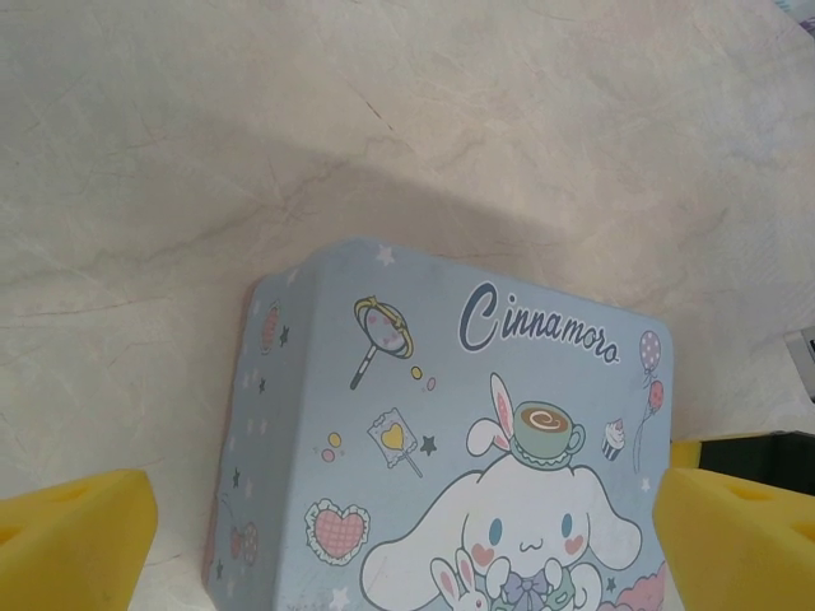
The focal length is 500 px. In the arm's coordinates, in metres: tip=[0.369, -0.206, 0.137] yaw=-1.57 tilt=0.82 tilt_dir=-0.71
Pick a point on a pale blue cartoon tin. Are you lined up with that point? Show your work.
Pale blue cartoon tin: pixel (448, 435)
Going straight down, the gripper lands at: (309, 465)
Error right in the image: about 0.044 m
Error up in the image: about 0.004 m
Image right, in the arm's axes = (cos(yaw), sin(yaw)) = (cos(-1.57), sin(-1.57)) = (0.001, -1.000)
Image up, in the arm's axes = (-sin(yaw), cos(yaw)) = (1.000, 0.001)
Move = error right * image right + error up * image up = 0.044 * (0.001, -1.000) + 0.004 * (1.000, 0.001) = (0.004, -0.044) m
New position = tip + move = (0.369, -0.206) + (0.004, -0.044) = (0.373, -0.250) m
Distance to move = sqrt(0.004^2 + (-0.044)^2) = 0.044 m
Lined up (within 0.02 m)? 0.044 >= 0.02, so no
